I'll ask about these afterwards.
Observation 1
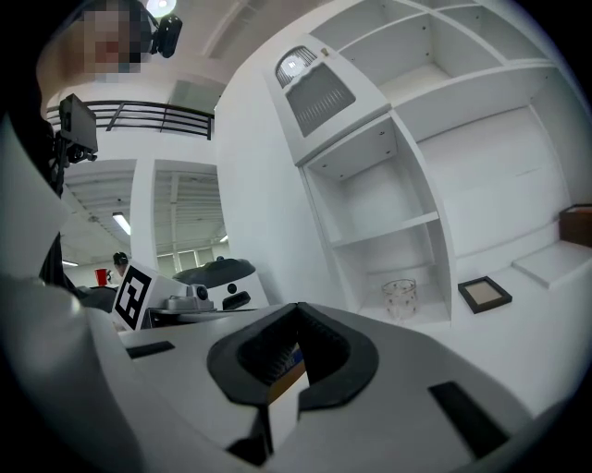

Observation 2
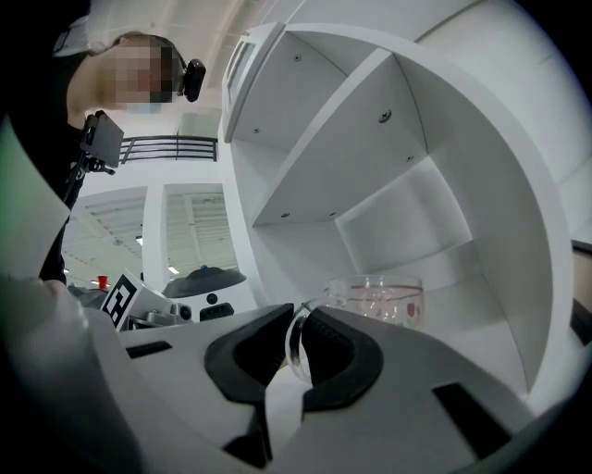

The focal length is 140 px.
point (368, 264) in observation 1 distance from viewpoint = 0.54 m
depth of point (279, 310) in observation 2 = 0.10 m
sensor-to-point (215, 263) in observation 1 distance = 0.69 m
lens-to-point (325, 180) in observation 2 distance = 0.17 m
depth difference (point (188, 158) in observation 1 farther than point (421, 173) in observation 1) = 1.12 m
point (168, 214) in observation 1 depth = 2.34 m
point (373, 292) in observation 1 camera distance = 0.50 m
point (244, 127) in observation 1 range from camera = 1.09 m
